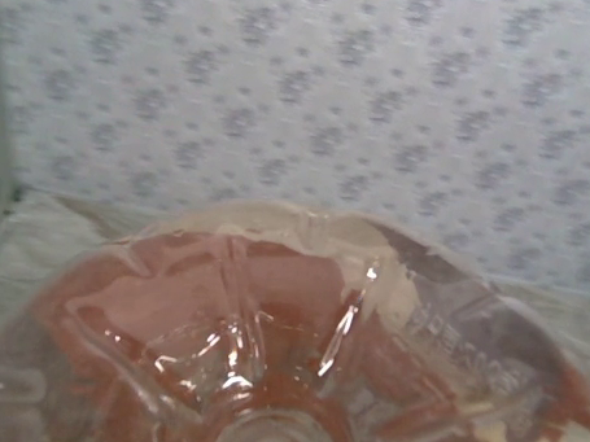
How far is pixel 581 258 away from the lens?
79.0cm

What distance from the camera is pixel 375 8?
1.826 feet

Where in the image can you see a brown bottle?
[265, 406]

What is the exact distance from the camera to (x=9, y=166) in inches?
27.23

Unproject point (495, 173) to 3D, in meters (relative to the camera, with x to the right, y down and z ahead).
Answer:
(0.270, -0.065, 0.693)

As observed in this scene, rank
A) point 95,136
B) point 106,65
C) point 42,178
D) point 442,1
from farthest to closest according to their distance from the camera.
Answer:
point 42,178 > point 95,136 > point 106,65 > point 442,1

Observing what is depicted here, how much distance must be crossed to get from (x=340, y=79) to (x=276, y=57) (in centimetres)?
8.1

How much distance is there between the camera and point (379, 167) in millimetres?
692

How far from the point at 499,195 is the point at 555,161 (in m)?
0.082

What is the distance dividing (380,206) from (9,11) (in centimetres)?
53.4

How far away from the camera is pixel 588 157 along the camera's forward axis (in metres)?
0.675

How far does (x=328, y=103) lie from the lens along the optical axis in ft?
2.070

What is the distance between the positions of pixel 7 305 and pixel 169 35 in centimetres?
35.9

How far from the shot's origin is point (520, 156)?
0.676 metres

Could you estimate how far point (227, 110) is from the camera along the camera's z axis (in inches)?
25.24

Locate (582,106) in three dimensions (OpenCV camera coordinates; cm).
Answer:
(35.1, -14.0, 62.8)

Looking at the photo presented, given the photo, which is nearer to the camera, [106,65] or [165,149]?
[106,65]

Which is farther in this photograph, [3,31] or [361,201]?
[361,201]
